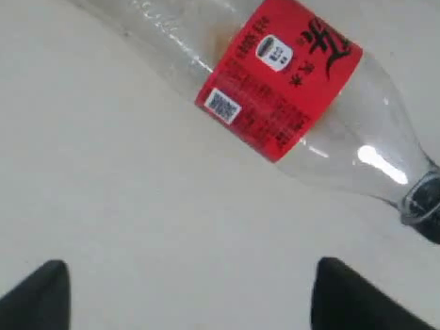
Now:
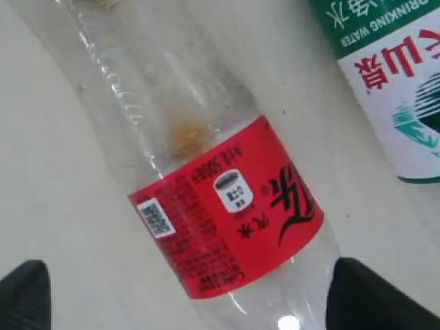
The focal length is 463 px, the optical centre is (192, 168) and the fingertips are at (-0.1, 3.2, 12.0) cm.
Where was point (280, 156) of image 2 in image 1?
[304, 12]
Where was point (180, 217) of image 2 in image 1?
[240, 93]
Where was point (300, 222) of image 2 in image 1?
[340, 58]
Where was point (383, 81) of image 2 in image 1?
out of view
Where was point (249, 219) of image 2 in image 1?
[295, 70]
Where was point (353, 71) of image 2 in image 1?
out of view
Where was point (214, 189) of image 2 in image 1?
[258, 58]
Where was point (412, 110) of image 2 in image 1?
out of view
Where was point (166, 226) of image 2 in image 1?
[232, 108]
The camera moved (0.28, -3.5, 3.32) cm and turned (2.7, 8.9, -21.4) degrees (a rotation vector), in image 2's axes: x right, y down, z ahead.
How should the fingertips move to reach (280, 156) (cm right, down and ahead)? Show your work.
Match in image 1: (304, 12)
Lens distortion: small
Corrected for the turn = (304, 12) rotated by (-2.7, -8.9, 21.4) degrees = (273, 76)
Shift in y = 76 - 156 = -80 px
Pixels from centre = 76 - 168 = -92 px
Depth = (focal length · move down - pixels from centre · move ahead) / shift = (463 · (-3.5) - (-92) · 3.32) / (-80) = (-1620.5 - (-305.44)) / (-80) = -1315.06 / (-80) = 16.4 cm
Right of the camera = (x - centre x) · depth / focal length = (280 - 192) · 16.4 / 463 = 3.1 cm
Down from the camera = (y - centre y) · depth / focal length = (156 - 168) · 16.4 / 463 = -0.4 cm
From the fingertips = (right, down, depth) - fingertips = (3.1, -0.4, 16.4) - (-0.1, 3.2, 12.0) = (3.2, -3.6, 4.4) cm
Between the fingers? no
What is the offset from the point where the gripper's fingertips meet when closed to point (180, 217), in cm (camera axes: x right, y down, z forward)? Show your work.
Match in image 1: (240, 93)
Lens distortion: small
Corrected for the turn = (240, 93) rotated by (-2.7, -8.9, 21.4) degrees = (189, 124)
Shift in y = 124 - 217 = -93 px
Pixels from centre = 124 - 168 = -44 px
Depth = (focal length · move down - pixels from centre · move ahead) / shift = (463 · (-3.5) - (-44) · 3.32) / (-93) = (-1620.5 - (-146.08)) / (-93) = -1474.42 / (-93) = 15.9 cm
Right of the camera = (x - centre x) · depth / focal length = (180 - 192) · 15.9 / 463 = -0.4 cm
Down from the camera = (y - centre y) · depth / focal length = (217 - 168) · 15.9 / 463 = 1.7 cm
From the fingertips = (right, down, depth) - fingertips = (-0.4, 1.7, 15.9) - (-0.1, 3.2, 12.0) = (-0.3, -1.5, 3.9) cm
Between the fingers? no
